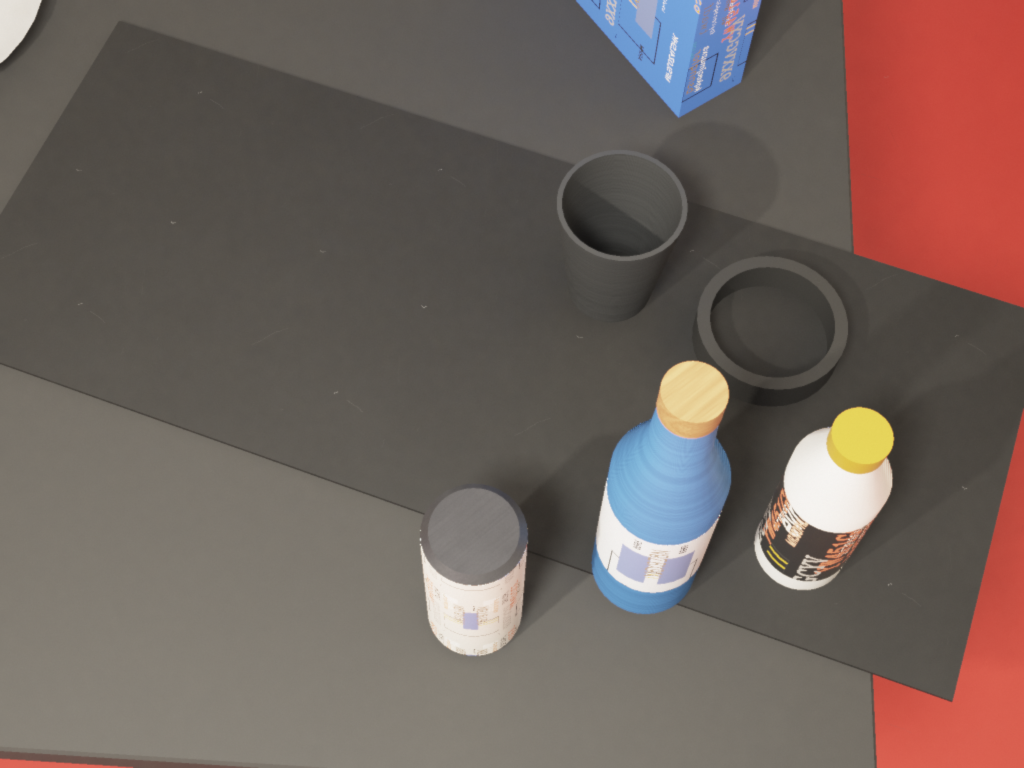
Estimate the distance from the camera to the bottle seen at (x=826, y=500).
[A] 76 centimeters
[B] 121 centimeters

A

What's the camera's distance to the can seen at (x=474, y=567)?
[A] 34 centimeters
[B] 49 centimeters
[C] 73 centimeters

C

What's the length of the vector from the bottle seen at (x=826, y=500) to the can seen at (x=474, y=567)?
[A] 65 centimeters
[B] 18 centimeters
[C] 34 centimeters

B

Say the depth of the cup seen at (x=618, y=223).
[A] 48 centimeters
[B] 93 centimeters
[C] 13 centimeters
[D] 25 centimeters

B

